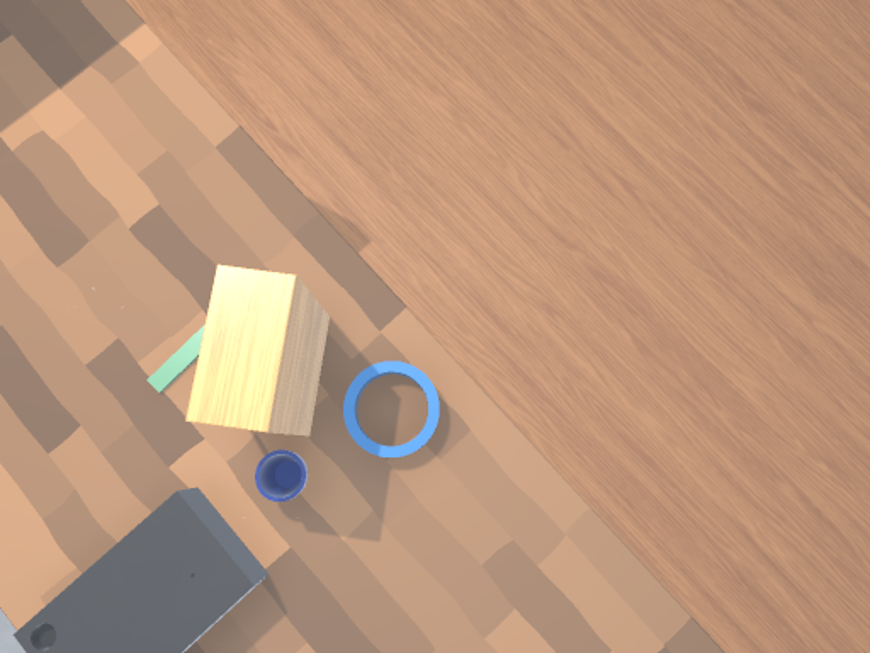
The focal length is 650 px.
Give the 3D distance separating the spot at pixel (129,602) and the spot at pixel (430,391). 341 millimeters
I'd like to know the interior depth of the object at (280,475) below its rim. 36 millimeters
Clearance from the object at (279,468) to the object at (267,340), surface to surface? 16 millimeters
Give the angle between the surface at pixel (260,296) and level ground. 0 degrees
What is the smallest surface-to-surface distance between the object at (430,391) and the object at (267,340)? 34 millimeters
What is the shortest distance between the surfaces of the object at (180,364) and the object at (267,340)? 40 millimeters
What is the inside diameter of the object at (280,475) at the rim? 42 millimeters
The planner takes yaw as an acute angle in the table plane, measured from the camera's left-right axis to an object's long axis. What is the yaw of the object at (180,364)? 46 degrees
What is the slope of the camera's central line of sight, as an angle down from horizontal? 80 degrees
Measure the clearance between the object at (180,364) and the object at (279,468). 136 millimeters
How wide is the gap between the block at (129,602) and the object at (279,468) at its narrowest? 54 millimeters
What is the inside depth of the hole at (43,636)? 11 millimeters
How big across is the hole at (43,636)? 23 millimeters
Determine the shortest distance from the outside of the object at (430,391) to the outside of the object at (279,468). 53 millimeters
